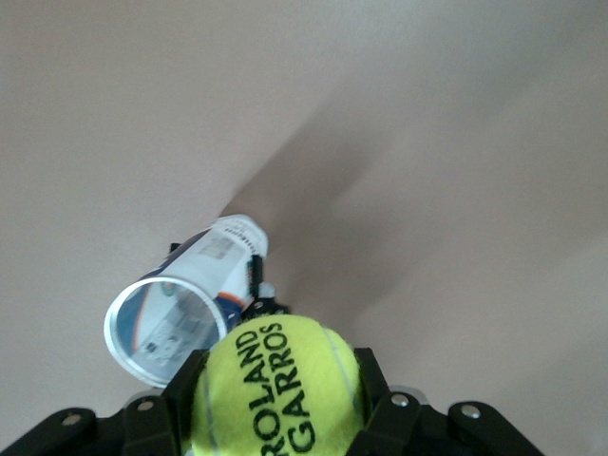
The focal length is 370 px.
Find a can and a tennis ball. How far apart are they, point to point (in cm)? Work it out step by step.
Can: pixel (182, 308), depth ≈ 30.7 cm
Tennis ball: pixel (277, 393), depth ≈ 11.5 cm
Offset across the image ≈ 9.6 cm
Depth offset = 30.7 - 11.5 = 19.2 cm
Straight-line distance = √(offset across the image² + depth offset²) = √(9.6² + 19.2²) = 21.5 cm
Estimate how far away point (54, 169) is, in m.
0.407
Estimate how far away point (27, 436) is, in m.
0.097
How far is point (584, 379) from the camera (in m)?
0.470
